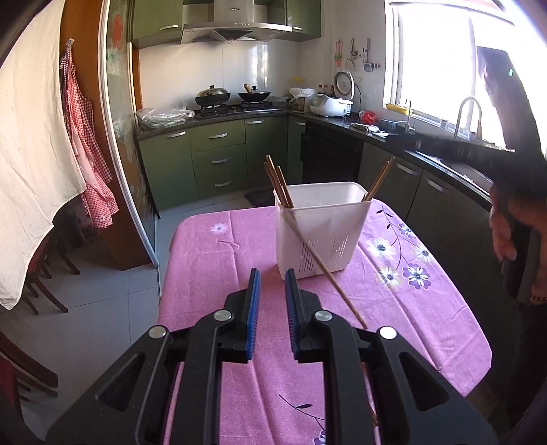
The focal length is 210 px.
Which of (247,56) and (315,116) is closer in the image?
(315,116)

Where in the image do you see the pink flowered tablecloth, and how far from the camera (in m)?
[218,259], 0.409 m

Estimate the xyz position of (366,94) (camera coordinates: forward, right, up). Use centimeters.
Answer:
(141.5, 81.4, 111.2)

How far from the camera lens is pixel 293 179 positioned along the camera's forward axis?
6.480ft

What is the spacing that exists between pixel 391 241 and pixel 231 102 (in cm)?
202.1

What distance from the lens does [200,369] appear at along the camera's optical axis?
52mm

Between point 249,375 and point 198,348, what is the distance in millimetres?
237

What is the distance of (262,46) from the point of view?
1647 mm

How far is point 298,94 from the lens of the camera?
1514mm

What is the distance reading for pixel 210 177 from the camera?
173.9cm

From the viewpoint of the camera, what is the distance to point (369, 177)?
1094mm

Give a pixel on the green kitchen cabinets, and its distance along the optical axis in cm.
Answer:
(218,160), 168.7 cm

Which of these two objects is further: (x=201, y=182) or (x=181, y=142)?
(x=201, y=182)

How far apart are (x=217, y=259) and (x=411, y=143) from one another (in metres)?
0.379

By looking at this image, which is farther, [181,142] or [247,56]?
[247,56]

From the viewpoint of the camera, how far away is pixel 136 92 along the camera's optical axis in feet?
4.450

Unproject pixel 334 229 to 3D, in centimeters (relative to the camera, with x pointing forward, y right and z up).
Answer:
(30.4, 9.4, -0.8)

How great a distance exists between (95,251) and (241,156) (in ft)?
5.171

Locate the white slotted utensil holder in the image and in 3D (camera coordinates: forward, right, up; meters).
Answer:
(321, 236), at (0.307, 0.074, -0.017)

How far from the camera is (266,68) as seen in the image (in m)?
1.816

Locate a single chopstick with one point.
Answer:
(325, 270)
